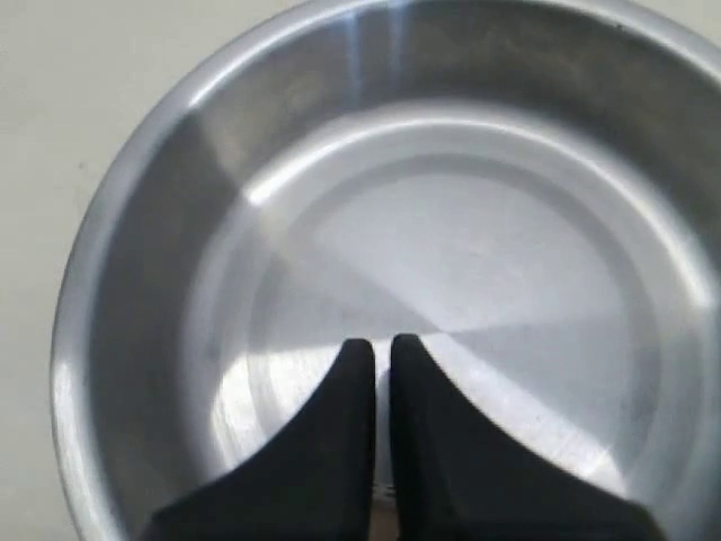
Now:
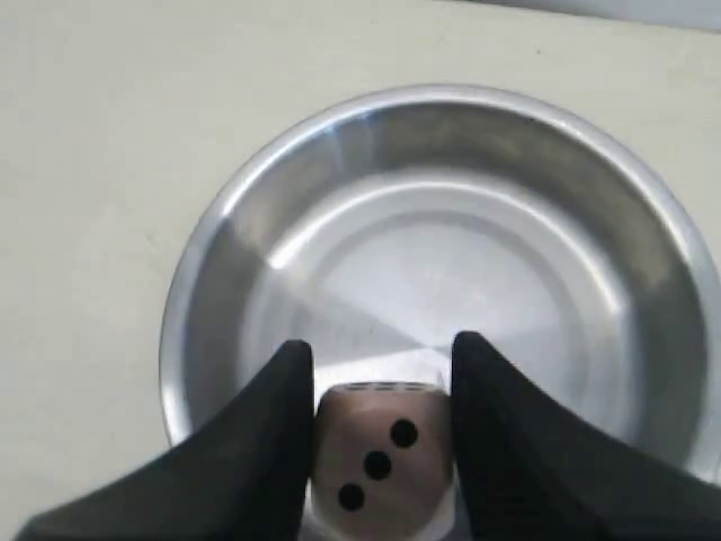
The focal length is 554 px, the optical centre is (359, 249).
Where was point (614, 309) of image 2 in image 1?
[700, 300]
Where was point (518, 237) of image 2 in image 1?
[574, 199]
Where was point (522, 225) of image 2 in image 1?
[579, 184]
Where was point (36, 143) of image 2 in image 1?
out of view
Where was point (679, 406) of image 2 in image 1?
out of view
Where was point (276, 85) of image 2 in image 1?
out of view
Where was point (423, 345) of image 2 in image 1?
[436, 329]
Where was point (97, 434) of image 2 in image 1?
out of view
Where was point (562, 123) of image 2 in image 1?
[665, 34]
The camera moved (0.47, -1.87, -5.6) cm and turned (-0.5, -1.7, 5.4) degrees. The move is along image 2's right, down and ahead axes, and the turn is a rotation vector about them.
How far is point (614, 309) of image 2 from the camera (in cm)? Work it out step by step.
Same point in image 1: (700, 300)
Lens distortion: small
Corrected for the turn = (700, 300) rotated by (0.5, 1.7, -5.4) degrees = (726, 262)
Parallax in x = 726 − 614 = 112 px
Pixels from centre = 726 − 359 = 367 px
Depth = (focal length × move right − pixels from centre × move ahead) ÷ parallax = (554 × 0.47 − 367 × (-5.6)) ÷ 112 = (260.38 − (-2055.2)) ÷ 112 = 2315.58 ÷ 112 = 20.7 cm
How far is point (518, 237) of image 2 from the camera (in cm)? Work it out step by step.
Same point in image 1: (574, 199)
Lens distortion: small
Corrected for the turn = (574, 199) rotated by (0.5, 1.7, -5.4) degrees = (587, 172)
Parallax in x = 587 − 518 = 69 px
Pixels from centre = 587 − 359 = 228 px
Depth = (focal length × move right − pixels from centre × move ahead) ÷ parallax = (554 × 0.47 − 228 × (-5.6)) ÷ 69 = (260.38 − (-1276.8)) ÷ 69 = 1537.18 ÷ 69 = 22.3 cm
